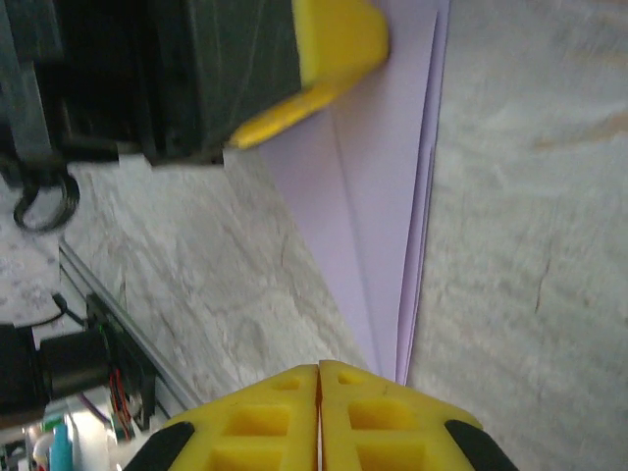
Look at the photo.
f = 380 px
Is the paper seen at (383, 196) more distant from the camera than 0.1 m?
yes
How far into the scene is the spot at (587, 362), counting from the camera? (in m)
0.098 m
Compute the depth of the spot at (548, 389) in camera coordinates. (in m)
0.105 m
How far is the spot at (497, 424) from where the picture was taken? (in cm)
11.6 cm
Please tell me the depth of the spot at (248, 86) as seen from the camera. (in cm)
11.1 cm
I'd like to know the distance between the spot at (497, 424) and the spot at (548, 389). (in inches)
0.8 in
